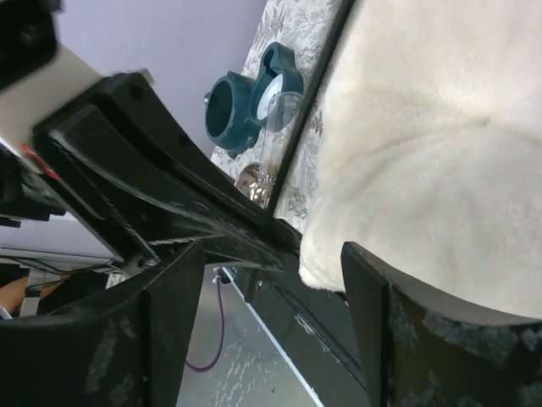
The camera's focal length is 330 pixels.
Prompt: From this vantage point, how far off is the point at (x=38, y=289)?
Response: 759 mm

Prompt: Depth check: which is nearer the camera, the point at (x=406, y=356) or the point at (x=49, y=157)?
Response: the point at (x=406, y=356)

Prompt: Let me check the distance from the point at (x=478, y=90) to the point at (x=413, y=80).
Response: 49 mm

Prompt: How far does the camera sit from the point at (x=524, y=46)?
Response: 212 mm

Prompt: Is the point at (x=235, y=253) nearer to the camera than the point at (x=413, y=80), or the other way round?
Response: the point at (x=235, y=253)

Prompt: Report the depth value at the point at (x=478, y=90).
Response: 247 mm

Prompt: Find the distance between the point at (x=406, y=356) and the point at (x=235, y=253).
Response: 116 mm

